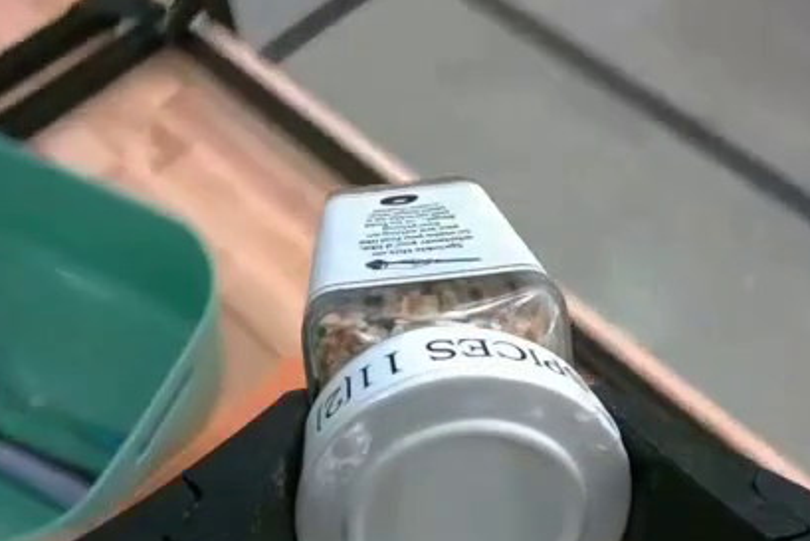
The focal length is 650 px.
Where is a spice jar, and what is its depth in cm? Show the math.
Pixel: (464, 486)
Edges: (311, 409), (605, 409)
Size in pixels = 605 - 311 = 294 px
Real size ≈ 3.9 cm
Depth = focal length × real size / size in pixels = 650 × 3.9 / 294 = 8.6 cm
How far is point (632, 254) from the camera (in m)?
1.566
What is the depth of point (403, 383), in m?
0.081
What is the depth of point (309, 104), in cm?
54.9
